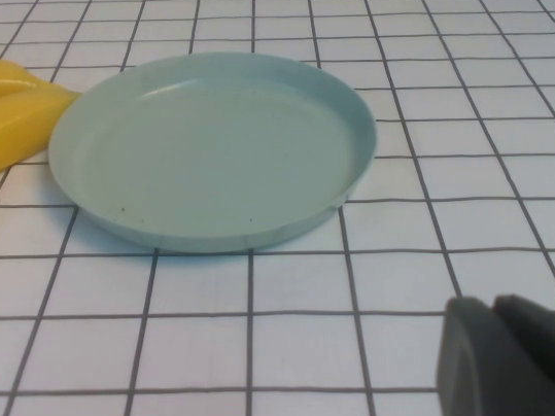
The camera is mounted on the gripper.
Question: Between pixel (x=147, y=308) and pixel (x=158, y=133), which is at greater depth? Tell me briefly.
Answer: Pixel (x=158, y=133), it's more distant.

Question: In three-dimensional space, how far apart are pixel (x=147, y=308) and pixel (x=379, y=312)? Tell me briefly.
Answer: It comes to 11.1 centimetres.

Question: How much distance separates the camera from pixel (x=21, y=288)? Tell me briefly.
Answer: Approximately 30.9 centimetres.

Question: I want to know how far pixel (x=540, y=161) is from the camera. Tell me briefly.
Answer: 38.8 centimetres, roughly.

